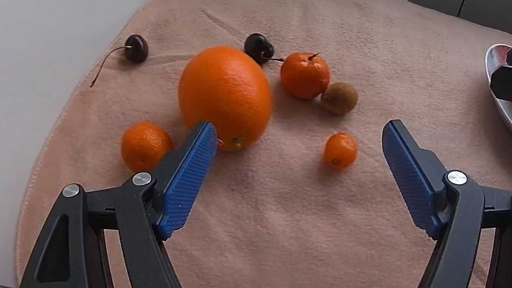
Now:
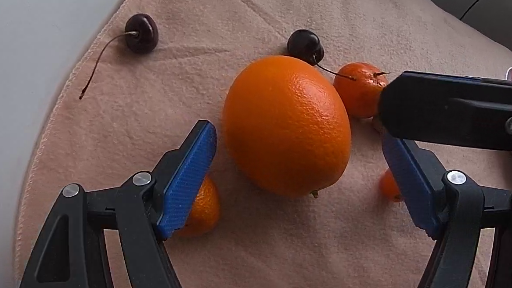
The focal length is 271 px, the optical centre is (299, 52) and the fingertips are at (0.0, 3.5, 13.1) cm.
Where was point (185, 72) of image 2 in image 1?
[166, 72]
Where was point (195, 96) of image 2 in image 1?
[171, 87]
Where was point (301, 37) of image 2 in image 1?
[252, 39]
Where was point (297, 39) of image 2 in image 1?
[249, 41]
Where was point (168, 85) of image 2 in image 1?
[153, 81]
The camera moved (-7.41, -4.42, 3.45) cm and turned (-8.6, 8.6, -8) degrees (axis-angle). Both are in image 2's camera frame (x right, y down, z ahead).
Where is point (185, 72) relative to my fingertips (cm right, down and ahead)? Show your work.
In image 1: (166, 72)
Lens distortion: too large to triangulate
Depth ≈ 15.8 cm
Right of the camera ≈ -7.2 cm
Down from the camera ≈ 1.2 cm
Offset = (right, down, depth) - fingertips = (-7.2, 1.2, 15.8) - (0.0, 3.5, 13.1) = (-7.2, -2.3, 2.7) cm
Between the fingers? no
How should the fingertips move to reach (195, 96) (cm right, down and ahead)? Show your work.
In image 1: (171, 87)
Lens distortion: too large to triangulate
Depth ≈ 15.2 cm
Right of the camera ≈ -6.3 cm
Down from the camera ≈ 2.6 cm
Offset = (right, down, depth) - fingertips = (-6.3, 2.6, 15.2) - (0.0, 3.5, 13.1) = (-6.3, -0.9, 2.1) cm
Between the fingers? no
